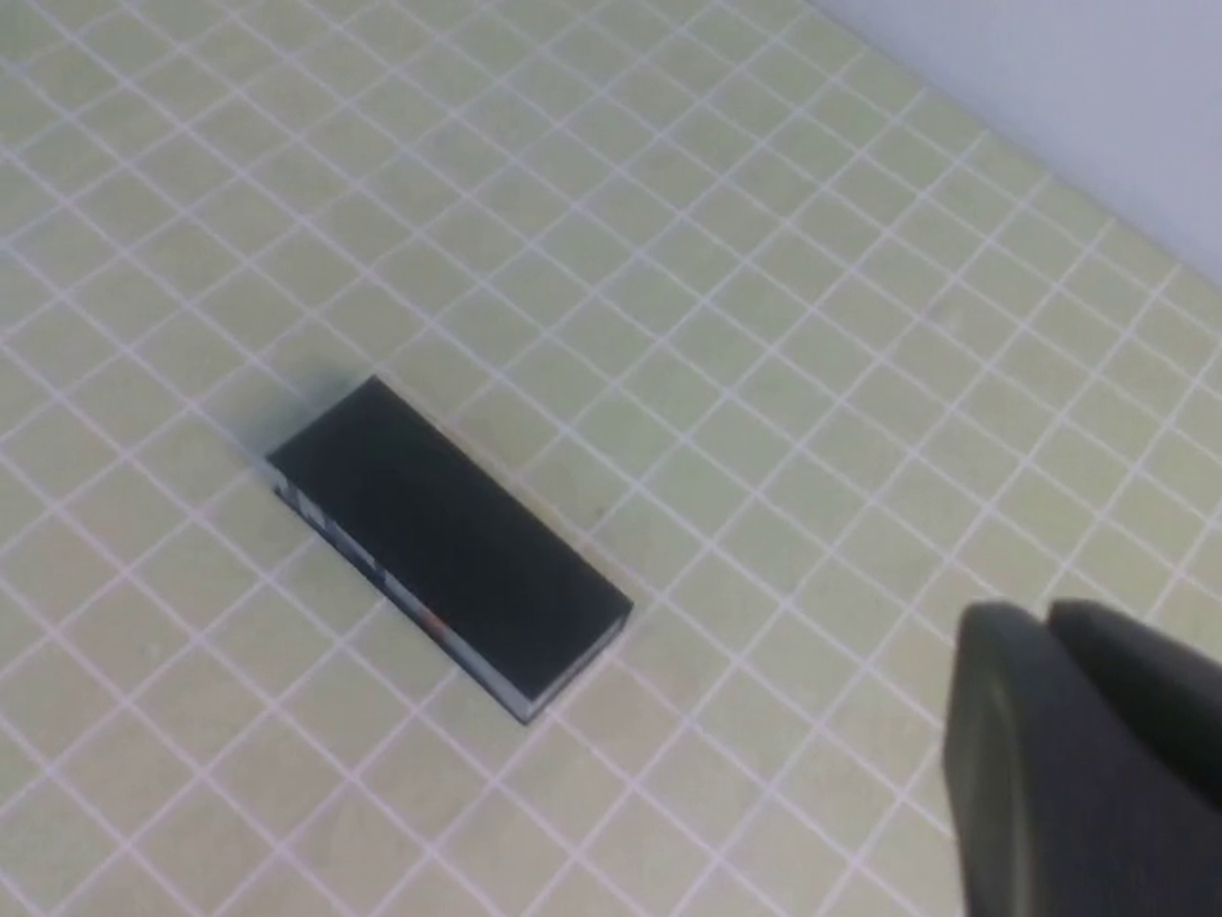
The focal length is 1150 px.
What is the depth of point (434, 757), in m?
0.52
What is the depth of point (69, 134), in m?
0.67
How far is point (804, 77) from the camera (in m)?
0.75
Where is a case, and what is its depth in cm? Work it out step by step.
Pixel: (449, 543)
Edge pixels: (315, 419), (582, 667)
Span in the image = √((582 - 315)² + (667 - 419)²) = 364 px
Real span ≈ 17.3 cm
Distance = focal length · real span / span in the image = 1150 · 17.3 / 364 = 54.7 cm
